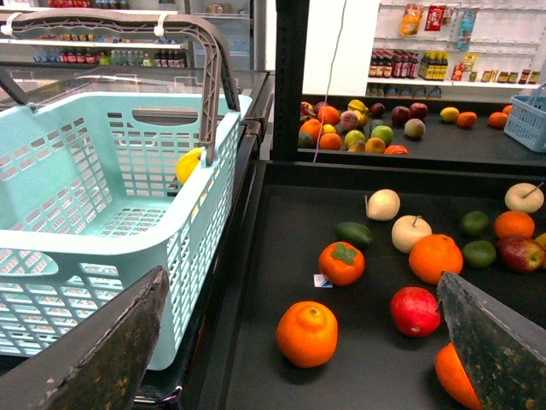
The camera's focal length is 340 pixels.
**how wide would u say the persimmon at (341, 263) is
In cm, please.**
8 cm

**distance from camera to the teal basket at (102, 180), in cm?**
56 cm

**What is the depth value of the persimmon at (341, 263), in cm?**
63 cm

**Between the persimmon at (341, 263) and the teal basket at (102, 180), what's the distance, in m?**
0.44 m

